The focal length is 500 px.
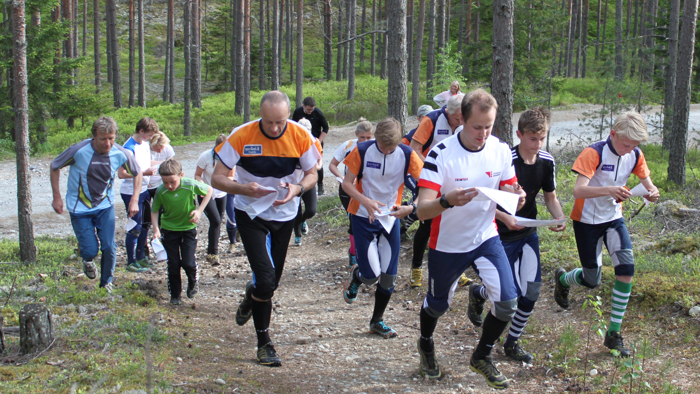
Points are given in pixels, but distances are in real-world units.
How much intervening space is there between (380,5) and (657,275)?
151 ft

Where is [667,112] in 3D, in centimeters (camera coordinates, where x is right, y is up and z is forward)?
(945, 251, 1504)

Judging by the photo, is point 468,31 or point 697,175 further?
point 468,31

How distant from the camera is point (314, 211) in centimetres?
739

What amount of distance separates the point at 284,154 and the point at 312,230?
5.93m

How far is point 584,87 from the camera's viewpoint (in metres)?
32.1

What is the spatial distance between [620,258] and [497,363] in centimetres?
140

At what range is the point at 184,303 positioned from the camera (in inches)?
246

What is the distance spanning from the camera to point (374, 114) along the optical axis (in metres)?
25.9

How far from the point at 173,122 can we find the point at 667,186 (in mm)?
22039

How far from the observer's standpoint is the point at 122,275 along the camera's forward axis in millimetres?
7395

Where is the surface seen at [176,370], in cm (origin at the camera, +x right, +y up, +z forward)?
(-140, -140, 407)

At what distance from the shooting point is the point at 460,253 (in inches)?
142

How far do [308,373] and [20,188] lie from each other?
5.67 meters

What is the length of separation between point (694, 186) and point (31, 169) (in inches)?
714

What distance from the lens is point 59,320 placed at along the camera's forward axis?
479 cm

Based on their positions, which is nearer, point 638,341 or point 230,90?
point 638,341

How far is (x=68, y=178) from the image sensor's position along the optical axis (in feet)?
18.2

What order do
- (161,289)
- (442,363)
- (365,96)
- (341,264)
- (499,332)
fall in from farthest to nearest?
(365,96) → (341,264) → (161,289) → (442,363) → (499,332)

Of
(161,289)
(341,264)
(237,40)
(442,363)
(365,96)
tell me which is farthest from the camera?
(365,96)

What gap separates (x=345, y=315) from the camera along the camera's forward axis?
602cm

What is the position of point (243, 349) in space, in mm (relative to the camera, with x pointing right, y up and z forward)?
(-1033, -1478, 4871)

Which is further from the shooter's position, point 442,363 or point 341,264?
point 341,264
